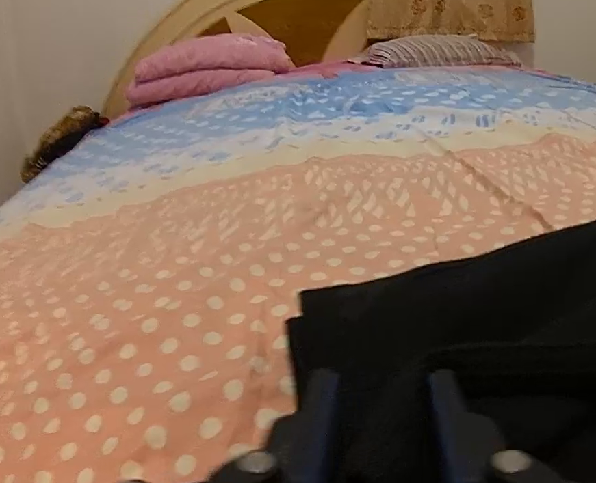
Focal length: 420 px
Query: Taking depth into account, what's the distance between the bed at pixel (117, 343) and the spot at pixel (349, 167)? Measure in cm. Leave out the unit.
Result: 28.1
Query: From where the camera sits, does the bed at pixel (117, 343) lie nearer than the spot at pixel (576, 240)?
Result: nope
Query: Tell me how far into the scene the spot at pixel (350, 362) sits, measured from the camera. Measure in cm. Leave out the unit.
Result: 14.3
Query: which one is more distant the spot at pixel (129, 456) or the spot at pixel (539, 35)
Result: spot at pixel (539, 35)
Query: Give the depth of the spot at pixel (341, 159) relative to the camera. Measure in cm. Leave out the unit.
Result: 43.6
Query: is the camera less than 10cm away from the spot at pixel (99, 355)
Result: nope
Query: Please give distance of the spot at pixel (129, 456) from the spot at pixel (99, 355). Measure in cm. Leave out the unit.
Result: 7.5
